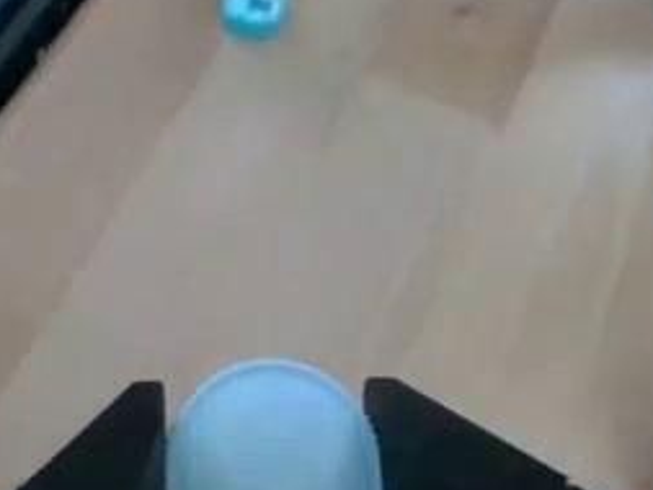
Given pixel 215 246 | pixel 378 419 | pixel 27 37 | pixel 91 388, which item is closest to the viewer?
pixel 378 419

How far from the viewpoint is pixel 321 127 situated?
0.272 m

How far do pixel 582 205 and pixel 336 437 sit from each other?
0.643 feet

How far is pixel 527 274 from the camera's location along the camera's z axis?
26.1cm

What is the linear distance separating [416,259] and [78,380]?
0.105m

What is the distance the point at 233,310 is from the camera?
0.240 meters

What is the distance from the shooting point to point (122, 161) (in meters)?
0.256

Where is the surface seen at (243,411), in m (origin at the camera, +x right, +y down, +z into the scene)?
(-0.010, 0.019, 0.097)

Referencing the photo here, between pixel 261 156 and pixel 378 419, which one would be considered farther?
pixel 261 156

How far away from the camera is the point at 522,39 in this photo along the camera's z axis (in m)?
0.301

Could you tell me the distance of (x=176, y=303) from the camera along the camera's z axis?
0.237 metres

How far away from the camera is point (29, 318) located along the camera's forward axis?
0.228 m

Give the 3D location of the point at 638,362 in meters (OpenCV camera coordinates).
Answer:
(0.087, 0.034, 0.254)

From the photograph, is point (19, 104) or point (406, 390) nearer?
point (406, 390)

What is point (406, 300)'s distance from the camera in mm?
250

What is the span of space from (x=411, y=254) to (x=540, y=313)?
41mm

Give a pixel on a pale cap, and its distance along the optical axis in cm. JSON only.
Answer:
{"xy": [272, 478], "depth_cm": 9.5}

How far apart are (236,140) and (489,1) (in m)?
0.107
